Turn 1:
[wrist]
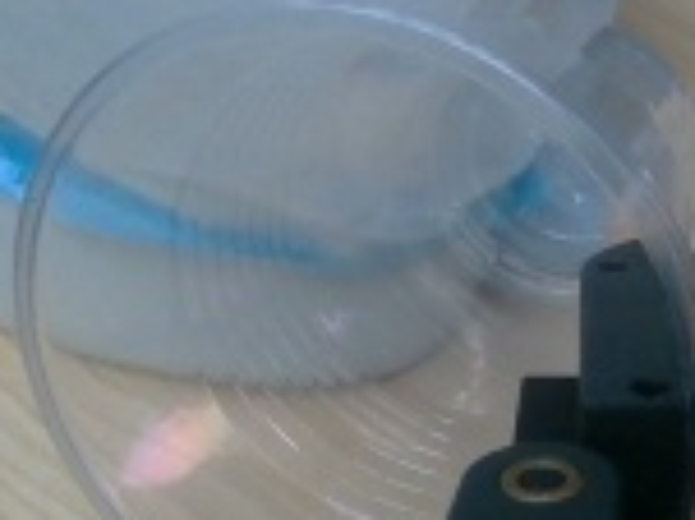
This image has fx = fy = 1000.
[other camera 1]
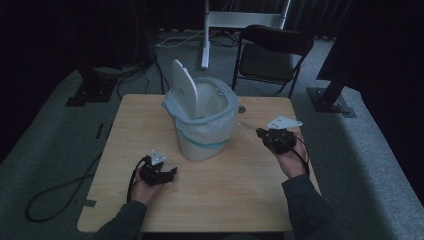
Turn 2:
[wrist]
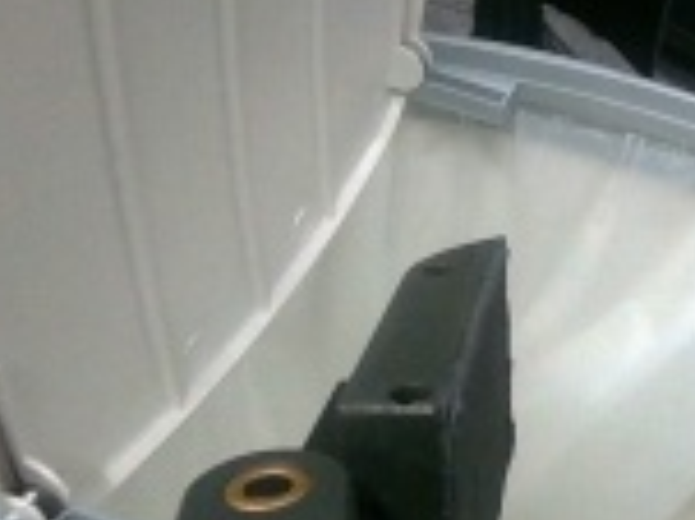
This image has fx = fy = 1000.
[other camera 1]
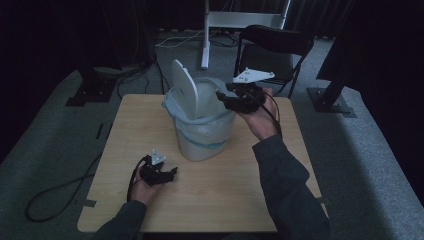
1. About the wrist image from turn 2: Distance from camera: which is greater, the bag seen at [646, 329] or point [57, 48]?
the bag seen at [646, 329]
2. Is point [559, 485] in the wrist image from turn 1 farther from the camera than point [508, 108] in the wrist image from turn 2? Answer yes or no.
no
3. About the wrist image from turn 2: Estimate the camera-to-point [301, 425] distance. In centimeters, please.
33.6 cm
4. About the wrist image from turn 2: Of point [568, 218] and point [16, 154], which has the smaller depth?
point [16, 154]
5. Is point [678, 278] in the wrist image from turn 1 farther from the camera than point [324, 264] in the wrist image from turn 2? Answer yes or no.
no
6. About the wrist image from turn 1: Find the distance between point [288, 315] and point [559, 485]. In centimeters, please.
11.0 cm
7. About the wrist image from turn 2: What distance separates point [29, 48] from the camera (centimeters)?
14.3 cm
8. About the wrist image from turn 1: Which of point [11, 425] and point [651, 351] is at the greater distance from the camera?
point [11, 425]
